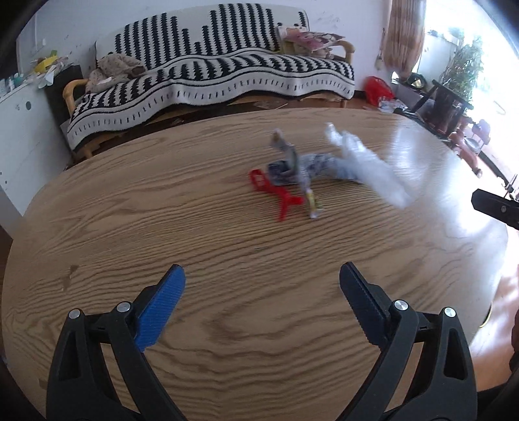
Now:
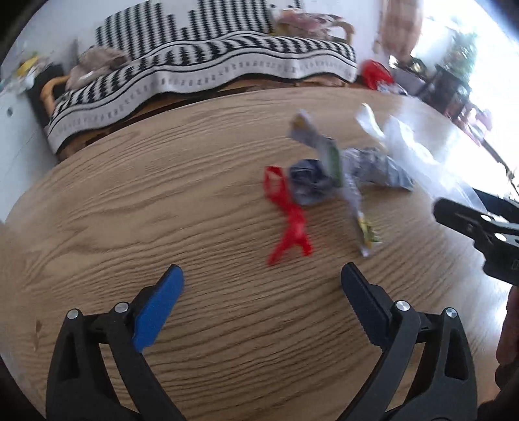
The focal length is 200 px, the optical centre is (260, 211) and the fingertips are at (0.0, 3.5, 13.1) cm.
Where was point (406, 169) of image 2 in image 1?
[352, 167]
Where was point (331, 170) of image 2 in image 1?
[292, 165]
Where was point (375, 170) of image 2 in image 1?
[326, 167]
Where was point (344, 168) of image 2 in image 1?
[300, 165]
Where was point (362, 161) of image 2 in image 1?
[315, 160]
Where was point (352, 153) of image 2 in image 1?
[309, 155]
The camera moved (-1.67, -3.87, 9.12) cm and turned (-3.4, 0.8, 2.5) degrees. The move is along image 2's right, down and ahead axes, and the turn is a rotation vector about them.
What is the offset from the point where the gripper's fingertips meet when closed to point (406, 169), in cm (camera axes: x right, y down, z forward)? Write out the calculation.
Match in image 1: (352, 167)
Lens distortion: too large to triangulate
Depth by eye ~ 12.9 cm
Right of the camera ~ 12.0 cm
Down from the camera ~ -3.4 cm
Offset = (right, down, depth) - fingertips = (12.0, -3.4, 12.9) - (0.0, 3.5, 13.1) = (12.0, -6.9, -0.2) cm
Between the fingers? no
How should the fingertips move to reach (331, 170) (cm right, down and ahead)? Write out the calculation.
Match in image 1: (292, 165)
Lens distortion: small
With the camera's turn undone = (292, 165) rotated by (3.4, -0.8, -2.5) degrees = (287, 151)
Shift in x = 287 - 331 = -44 px
Pixels from centre = 287 - 260 = 27 px
Depth = (focal length * move right - pixels from centre * move ahead) / shift = (200 * (-1.67) - 27 * 9.12) / (-44) = (-334 - 246.24) / (-44) = -580.24 / (-44) = 13.2 cm
Right of the camera ~ 4.9 cm
Down from the camera ~ -2.9 cm
Offset = (right, down, depth) - fingertips = (4.9, -2.9, 13.2) - (0.0, 3.5, 13.1) = (4.9, -6.4, 0.1) cm
Between the fingers? no
